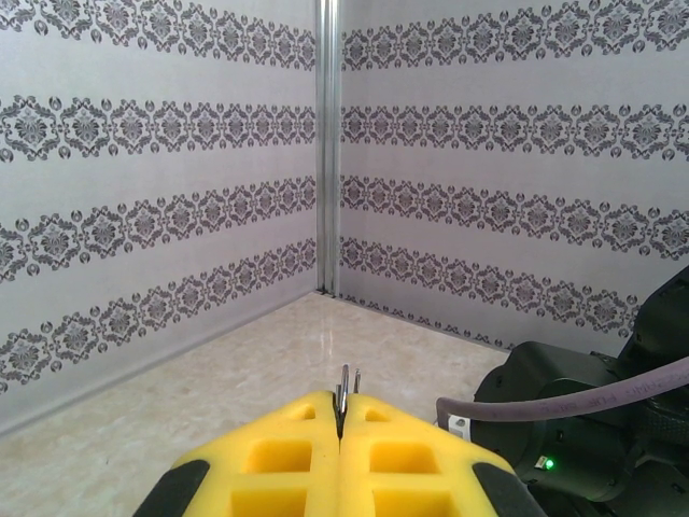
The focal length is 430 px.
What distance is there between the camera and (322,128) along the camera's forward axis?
855 millimetres

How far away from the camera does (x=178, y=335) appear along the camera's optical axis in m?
0.689

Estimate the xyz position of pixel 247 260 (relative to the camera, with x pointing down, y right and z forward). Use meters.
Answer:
(-0.004, -0.166, 0.782)

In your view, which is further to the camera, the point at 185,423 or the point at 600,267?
the point at 600,267

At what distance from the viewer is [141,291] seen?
2.047 ft

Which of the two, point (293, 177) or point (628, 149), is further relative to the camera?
point (293, 177)

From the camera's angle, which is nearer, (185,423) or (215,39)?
(185,423)

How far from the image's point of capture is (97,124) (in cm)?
53.2

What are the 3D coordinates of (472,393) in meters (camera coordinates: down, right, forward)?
(0.177, 0.181, 0.568)

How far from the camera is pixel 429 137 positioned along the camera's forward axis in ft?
2.468

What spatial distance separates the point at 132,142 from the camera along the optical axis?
1.877ft

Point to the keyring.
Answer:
[345, 379]

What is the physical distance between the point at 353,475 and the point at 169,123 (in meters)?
0.644

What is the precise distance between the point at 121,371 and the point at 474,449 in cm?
65.8

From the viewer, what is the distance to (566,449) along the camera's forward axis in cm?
19.9

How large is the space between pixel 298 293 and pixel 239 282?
16.7 centimetres

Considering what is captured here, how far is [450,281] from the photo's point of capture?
2.618ft

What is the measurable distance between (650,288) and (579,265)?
96 mm
